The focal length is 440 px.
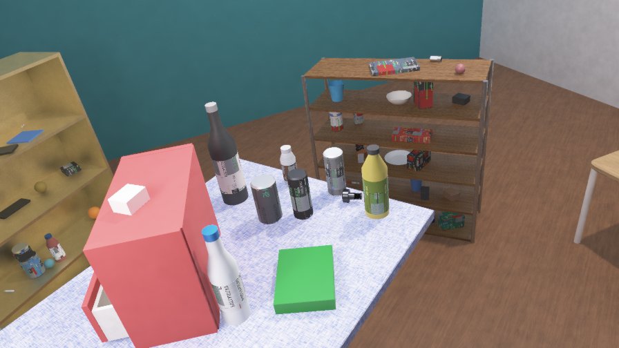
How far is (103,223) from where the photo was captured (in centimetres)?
81.7

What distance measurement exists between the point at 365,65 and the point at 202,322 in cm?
160.4

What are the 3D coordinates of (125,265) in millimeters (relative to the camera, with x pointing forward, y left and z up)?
(785, 325, -162)

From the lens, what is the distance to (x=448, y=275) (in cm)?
213.0

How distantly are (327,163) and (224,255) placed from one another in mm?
452

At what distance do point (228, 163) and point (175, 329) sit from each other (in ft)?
1.557

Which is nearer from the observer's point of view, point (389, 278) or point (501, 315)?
point (389, 278)

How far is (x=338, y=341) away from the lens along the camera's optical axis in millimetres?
853

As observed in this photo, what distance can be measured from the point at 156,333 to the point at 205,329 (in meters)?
0.095

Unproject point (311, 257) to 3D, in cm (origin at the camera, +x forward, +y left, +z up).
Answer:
(101.3, -0.6, -19.1)

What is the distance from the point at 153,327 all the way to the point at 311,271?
0.341 metres

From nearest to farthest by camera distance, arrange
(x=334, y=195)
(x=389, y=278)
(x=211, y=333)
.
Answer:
(x=211, y=333)
(x=389, y=278)
(x=334, y=195)

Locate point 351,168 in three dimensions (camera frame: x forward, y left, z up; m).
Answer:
(2.380, -0.224, 0.031)

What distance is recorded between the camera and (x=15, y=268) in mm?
2119

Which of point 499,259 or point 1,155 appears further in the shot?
point 499,259

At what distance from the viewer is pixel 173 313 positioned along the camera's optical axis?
863 millimetres

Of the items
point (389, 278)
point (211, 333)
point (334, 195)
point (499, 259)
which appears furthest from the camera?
point (499, 259)

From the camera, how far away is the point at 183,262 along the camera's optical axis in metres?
0.802

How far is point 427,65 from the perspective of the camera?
6.787 ft

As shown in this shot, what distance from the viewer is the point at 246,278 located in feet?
3.375

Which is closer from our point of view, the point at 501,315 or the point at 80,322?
the point at 80,322

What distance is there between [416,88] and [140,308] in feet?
5.324

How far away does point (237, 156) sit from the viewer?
1.234 metres
